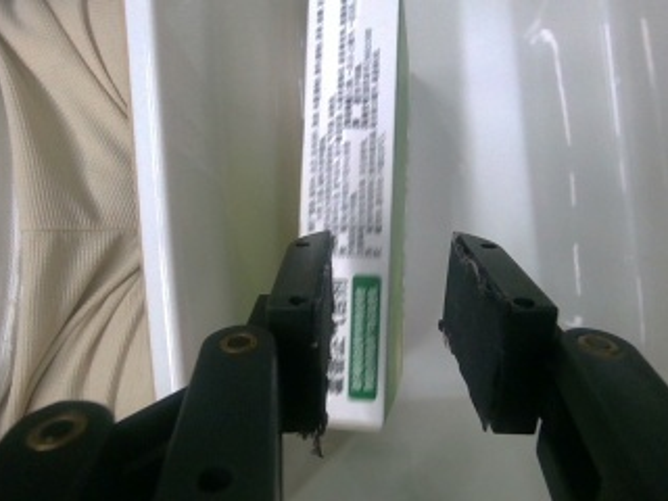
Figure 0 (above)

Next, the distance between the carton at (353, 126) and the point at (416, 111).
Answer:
roughly 10.6 centimetres
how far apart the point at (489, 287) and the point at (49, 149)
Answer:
About 30.2 centimetres.
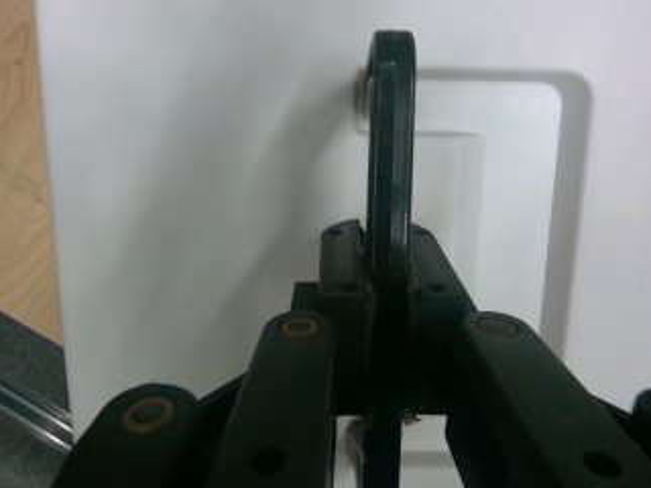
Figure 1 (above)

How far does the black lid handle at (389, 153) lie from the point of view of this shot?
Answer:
About 8.1 centimetres from the camera.
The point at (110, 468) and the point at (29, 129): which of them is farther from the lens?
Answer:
The more distant is the point at (29, 129).
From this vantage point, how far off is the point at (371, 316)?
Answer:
I'd say 8.0 centimetres.
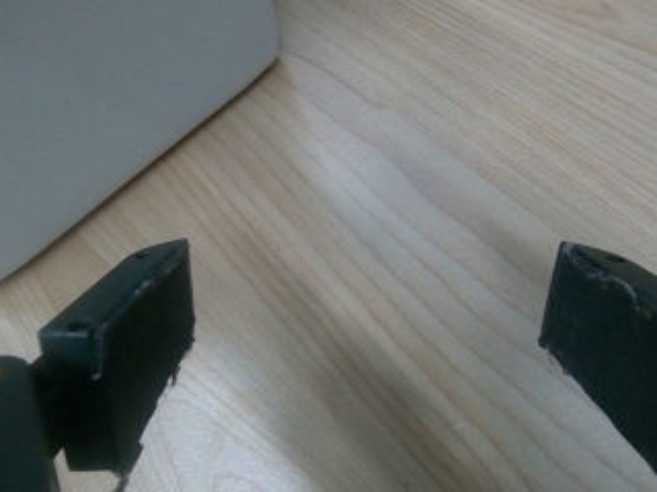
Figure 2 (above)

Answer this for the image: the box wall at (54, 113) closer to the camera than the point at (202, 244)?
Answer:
yes
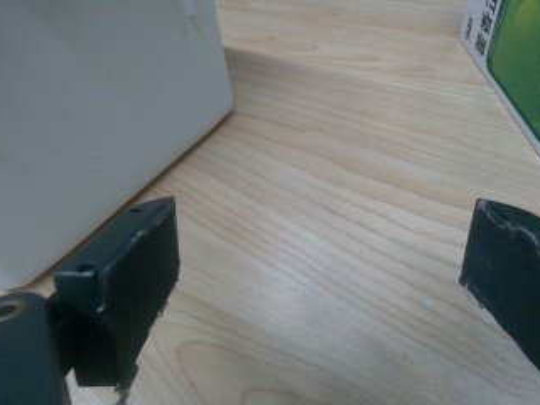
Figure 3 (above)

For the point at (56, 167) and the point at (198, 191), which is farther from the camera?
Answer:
The point at (198, 191) sits farther back.
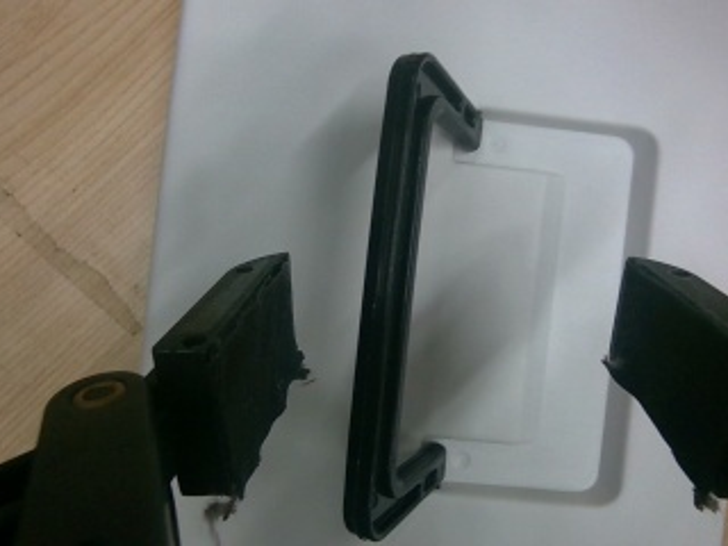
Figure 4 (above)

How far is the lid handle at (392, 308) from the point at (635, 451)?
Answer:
roughly 9.8 centimetres
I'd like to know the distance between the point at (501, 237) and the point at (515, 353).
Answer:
3.5 centimetres or so.
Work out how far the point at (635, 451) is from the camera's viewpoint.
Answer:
The depth is 14.1 centimetres.
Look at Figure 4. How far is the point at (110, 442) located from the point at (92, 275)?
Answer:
That's roughly 13.3 centimetres.
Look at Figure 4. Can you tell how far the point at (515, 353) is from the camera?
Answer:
The depth is 14.5 centimetres.
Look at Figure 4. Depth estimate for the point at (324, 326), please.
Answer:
The depth is 15.1 centimetres.
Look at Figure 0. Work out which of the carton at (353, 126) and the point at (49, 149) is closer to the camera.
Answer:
It's the carton at (353, 126).
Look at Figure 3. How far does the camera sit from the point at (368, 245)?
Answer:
15.3 centimetres from the camera.
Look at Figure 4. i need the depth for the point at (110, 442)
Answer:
Depth: 6.3 centimetres.
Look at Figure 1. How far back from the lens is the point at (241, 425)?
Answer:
It's 5.4 centimetres away.
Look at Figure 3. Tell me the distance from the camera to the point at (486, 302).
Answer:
It's about 8.4 centimetres away.
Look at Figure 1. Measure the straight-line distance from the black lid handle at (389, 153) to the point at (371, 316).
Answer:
I get 3.0 centimetres.
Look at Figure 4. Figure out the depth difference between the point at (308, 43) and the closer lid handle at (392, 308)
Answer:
Just about 4.9 centimetres.
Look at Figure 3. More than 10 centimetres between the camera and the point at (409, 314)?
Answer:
yes
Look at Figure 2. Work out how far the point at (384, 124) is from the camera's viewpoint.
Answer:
About 17.3 centimetres from the camera.
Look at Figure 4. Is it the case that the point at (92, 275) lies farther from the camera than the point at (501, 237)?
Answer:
yes
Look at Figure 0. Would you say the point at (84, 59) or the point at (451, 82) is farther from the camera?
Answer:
The point at (84, 59) is the more distant one.
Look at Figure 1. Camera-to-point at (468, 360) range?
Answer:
Depth: 6.9 centimetres.
